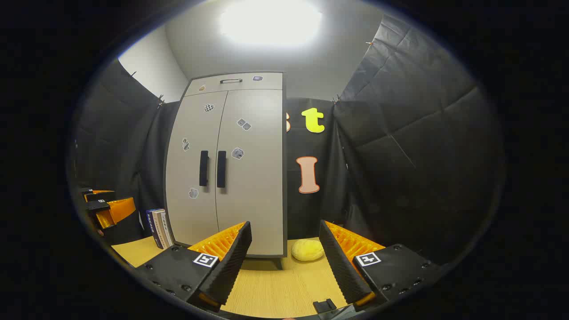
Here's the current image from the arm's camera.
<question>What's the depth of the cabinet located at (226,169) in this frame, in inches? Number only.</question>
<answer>19.4</answer>
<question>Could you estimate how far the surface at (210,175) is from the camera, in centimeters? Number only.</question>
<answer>48.2</answer>
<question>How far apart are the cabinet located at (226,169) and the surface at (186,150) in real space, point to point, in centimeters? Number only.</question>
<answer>21.2</answer>
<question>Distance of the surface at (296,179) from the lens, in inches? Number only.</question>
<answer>43.5</answer>
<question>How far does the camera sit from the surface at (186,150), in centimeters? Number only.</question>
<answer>48.3</answer>
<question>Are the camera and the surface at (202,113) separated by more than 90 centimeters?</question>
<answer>Nope.</answer>
